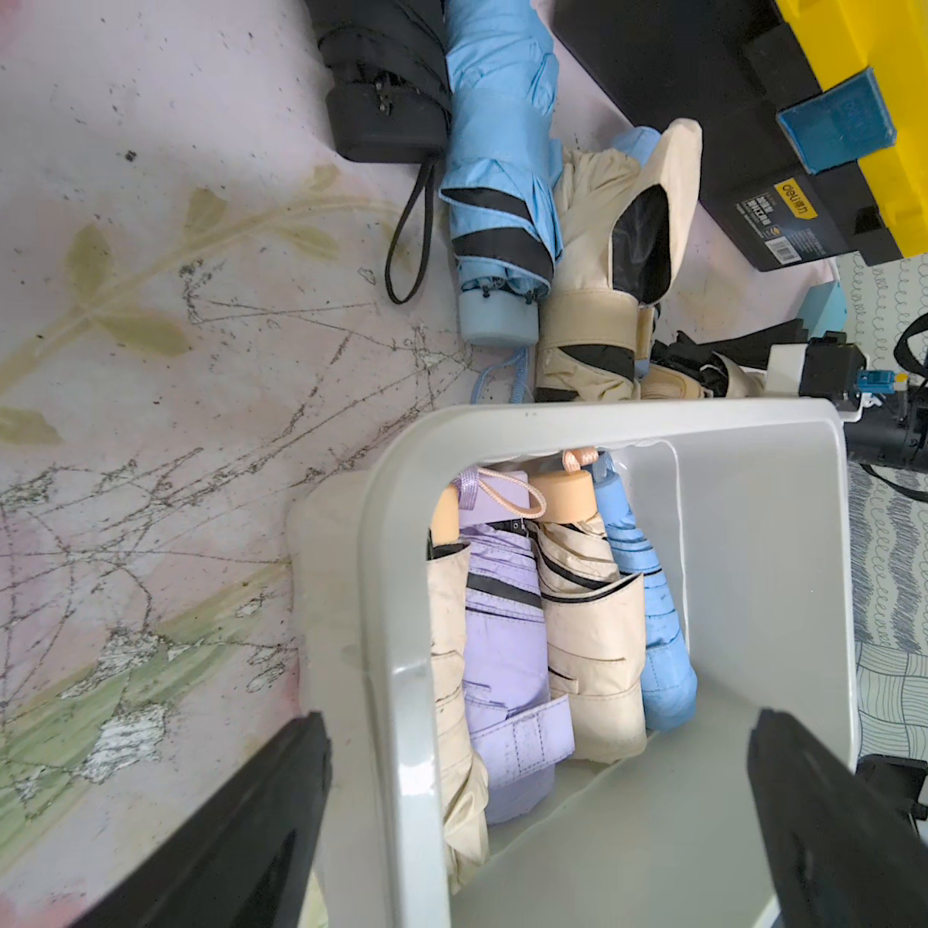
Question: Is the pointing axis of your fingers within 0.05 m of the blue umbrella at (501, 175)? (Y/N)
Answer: N

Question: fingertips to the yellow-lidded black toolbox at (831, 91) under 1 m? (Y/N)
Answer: Y

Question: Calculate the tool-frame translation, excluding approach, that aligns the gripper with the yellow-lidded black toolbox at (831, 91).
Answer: 0.187 m right and 0.130 m up

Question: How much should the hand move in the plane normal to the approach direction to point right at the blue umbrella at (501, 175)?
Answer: 0.019 m left and 0.086 m up

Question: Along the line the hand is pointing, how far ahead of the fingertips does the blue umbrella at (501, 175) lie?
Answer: 0.228 m

